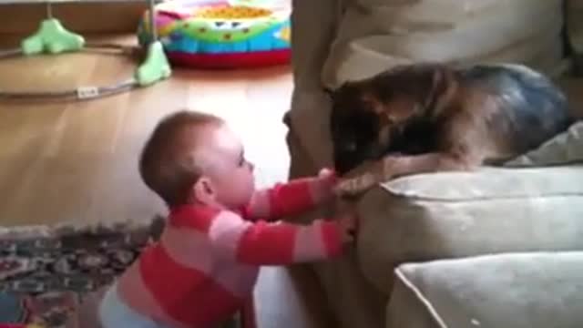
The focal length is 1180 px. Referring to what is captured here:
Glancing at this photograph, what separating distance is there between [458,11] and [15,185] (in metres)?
1.40

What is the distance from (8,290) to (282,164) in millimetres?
1004

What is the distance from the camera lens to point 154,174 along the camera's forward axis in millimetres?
1956

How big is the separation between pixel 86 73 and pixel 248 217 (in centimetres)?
221

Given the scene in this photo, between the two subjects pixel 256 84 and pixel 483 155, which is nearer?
pixel 483 155

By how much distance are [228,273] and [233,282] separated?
23mm

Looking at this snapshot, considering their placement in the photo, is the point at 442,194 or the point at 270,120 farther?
the point at 270,120

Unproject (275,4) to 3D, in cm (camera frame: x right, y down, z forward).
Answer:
(-6, -62, 454)

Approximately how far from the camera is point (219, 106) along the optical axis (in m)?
3.77

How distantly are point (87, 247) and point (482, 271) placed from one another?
60.7 inches

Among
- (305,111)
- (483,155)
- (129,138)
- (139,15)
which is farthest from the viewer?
(139,15)

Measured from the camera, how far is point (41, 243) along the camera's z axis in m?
2.69

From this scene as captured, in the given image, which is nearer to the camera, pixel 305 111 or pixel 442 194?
pixel 442 194

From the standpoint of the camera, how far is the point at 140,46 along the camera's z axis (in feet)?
14.4

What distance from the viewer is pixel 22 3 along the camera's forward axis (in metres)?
4.64

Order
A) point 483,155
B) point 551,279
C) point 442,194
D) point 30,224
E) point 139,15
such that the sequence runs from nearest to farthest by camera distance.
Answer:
1. point 551,279
2. point 442,194
3. point 483,155
4. point 30,224
5. point 139,15

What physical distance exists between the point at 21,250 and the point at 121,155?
73 cm

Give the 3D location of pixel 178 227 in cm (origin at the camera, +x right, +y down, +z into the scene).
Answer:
(-19, 10, 195)

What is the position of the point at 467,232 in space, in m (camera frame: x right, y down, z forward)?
(0.21, 0.08, 1.43)

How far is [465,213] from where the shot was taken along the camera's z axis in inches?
57.1

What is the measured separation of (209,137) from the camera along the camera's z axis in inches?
77.4

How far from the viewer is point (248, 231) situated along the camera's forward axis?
73.7 inches

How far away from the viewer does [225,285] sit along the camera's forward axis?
1.99m
